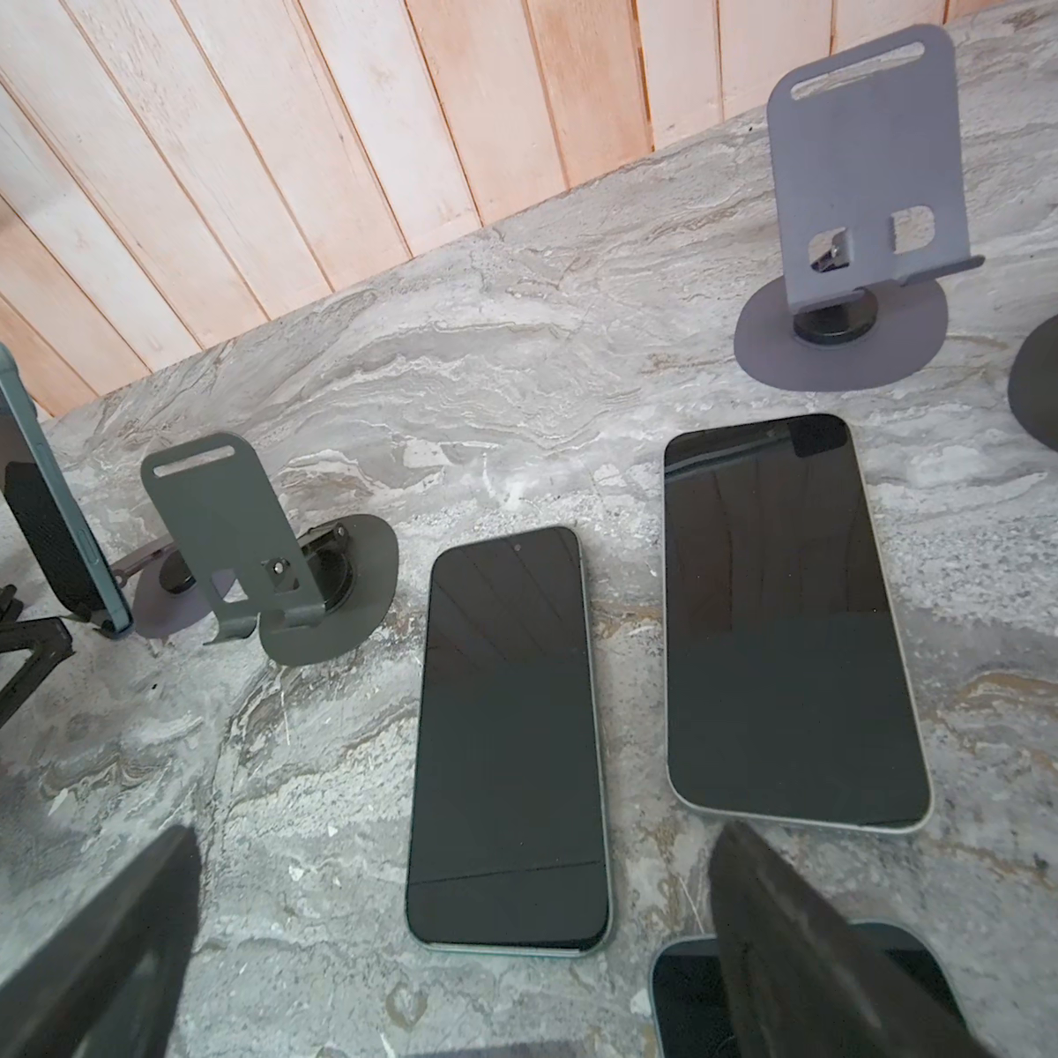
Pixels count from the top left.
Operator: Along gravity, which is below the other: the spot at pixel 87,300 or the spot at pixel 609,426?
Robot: spot at pixel 609,426
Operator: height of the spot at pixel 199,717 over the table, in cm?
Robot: 0.0
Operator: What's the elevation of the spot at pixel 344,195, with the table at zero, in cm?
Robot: 5.3
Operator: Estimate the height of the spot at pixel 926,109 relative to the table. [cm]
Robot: 8.1
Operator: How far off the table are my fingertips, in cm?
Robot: 12.1
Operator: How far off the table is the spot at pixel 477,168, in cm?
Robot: 3.0
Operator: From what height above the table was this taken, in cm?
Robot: 21.8
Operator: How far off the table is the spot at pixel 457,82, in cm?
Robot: 8.5
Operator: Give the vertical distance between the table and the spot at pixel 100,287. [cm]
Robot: 7.3
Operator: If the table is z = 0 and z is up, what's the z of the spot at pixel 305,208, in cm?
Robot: 5.7
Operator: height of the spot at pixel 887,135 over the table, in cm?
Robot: 7.9
